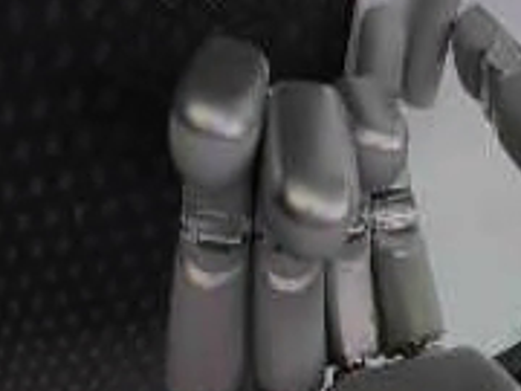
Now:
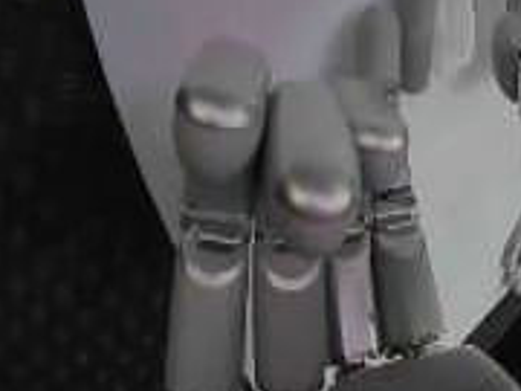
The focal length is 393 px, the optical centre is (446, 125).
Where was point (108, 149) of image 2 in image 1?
[332, 12]
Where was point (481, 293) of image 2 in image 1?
[509, 328]
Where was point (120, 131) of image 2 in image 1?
[348, 4]
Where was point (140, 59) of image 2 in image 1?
out of view
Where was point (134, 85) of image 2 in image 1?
out of view
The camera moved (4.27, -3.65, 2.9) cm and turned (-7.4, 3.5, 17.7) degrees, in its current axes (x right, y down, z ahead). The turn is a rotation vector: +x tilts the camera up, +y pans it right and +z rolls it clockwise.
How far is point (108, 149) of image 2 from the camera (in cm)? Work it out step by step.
Match in image 1: (332, 12)
Lens distortion: too large to triangulate
Depth by eye ~ 8.8 cm
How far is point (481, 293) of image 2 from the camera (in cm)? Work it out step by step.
Match in image 1: (509, 328)
Lens distortion: too large to triangulate
Depth by eye ~ 34.5 cm
